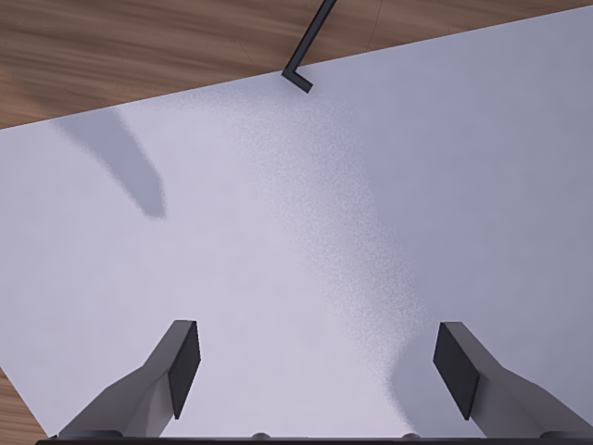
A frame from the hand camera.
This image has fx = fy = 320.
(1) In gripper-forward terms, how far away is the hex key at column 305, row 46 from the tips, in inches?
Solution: 1.4 inches
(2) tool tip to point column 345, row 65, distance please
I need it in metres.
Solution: 0.111 metres
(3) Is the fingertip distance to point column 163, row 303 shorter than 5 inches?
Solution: yes
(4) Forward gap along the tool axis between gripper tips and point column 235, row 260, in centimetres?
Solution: 4.3 centimetres
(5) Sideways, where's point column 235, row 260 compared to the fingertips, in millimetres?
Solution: 39 millimetres left
